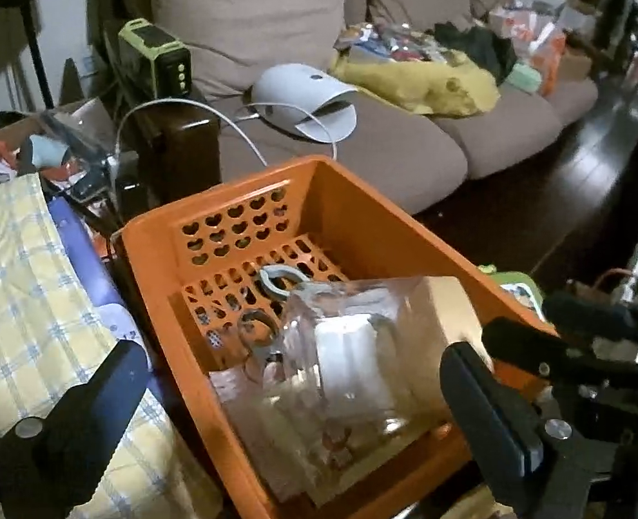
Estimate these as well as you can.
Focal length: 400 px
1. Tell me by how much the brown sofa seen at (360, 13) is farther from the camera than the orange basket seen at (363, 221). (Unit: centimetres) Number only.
62.9
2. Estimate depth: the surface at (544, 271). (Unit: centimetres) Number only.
115.0
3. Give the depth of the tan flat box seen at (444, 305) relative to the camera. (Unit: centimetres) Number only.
25.5
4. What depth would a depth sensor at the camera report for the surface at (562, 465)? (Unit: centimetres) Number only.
6.1
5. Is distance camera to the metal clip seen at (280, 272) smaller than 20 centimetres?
Nope
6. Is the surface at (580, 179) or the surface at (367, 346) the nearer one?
surface at (367, 346)
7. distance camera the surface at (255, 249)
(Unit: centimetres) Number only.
43.7
